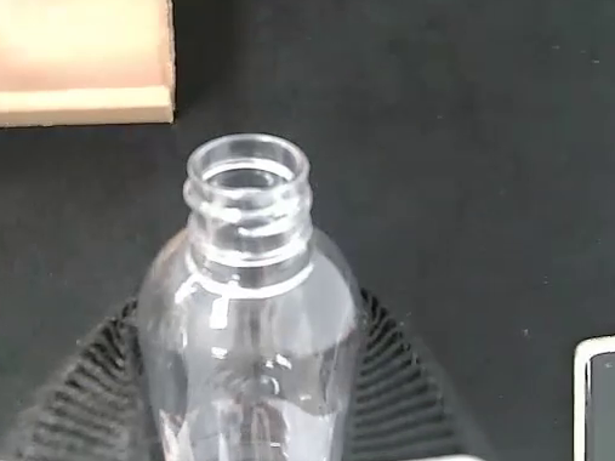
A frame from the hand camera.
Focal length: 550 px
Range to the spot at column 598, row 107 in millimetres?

278 mm

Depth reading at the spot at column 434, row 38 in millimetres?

258 mm

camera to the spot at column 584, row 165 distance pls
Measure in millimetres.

280 mm

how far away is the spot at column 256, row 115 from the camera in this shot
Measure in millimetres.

243 mm

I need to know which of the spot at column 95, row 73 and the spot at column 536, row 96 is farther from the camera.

the spot at column 536, row 96

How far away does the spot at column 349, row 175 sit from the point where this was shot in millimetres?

255 mm

